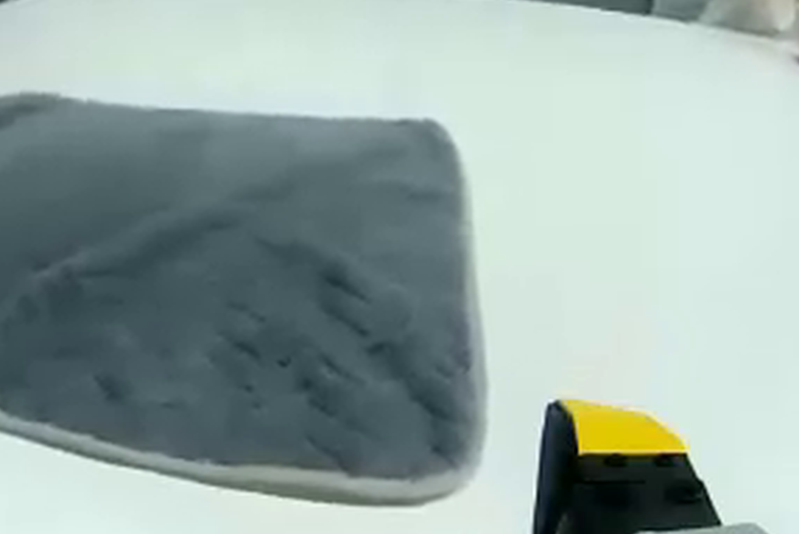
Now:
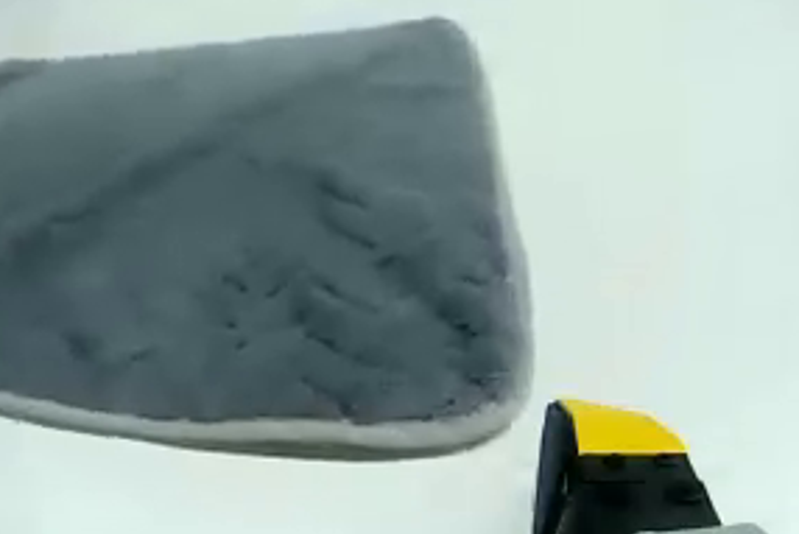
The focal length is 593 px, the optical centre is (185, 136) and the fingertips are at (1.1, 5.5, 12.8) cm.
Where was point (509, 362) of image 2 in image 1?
[466, 441]
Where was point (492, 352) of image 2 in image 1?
[453, 433]
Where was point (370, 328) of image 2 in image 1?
[359, 402]
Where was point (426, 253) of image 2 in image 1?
[407, 343]
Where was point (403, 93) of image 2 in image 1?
[398, 193]
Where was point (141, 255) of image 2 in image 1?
[163, 315]
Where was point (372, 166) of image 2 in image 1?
[369, 259]
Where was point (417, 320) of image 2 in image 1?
[398, 399]
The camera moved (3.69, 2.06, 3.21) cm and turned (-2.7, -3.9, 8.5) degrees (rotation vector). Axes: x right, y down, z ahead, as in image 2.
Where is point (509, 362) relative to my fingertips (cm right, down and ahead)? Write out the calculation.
Match in image 1: (466, 441)
Lens distortion: too large to triangulate
Depth ≈ 13.9 cm
Right of the camera ≈ 9.1 cm
Down from the camera ≈ 6.3 cm
From the fingertips = (right, down, depth) − fingertips = (9.1, 6.3, 13.9) − (1.1, 5.5, 12.8) = (8.0, 0.8, 1.1) cm
Between the fingers? no
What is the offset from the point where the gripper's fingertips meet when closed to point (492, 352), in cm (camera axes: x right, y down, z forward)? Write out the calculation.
Match in image 1: (453, 433)
Lens distortion: too large to triangulate
Depth ≈ 14.3 cm
Right of the camera ≈ 8.6 cm
Down from the camera ≈ 6.1 cm
From the fingertips = (right, down, depth) − fingertips = (8.6, 6.1, 14.3) − (1.1, 5.5, 12.8) = (7.5, 0.6, 1.5) cm
Between the fingers? no
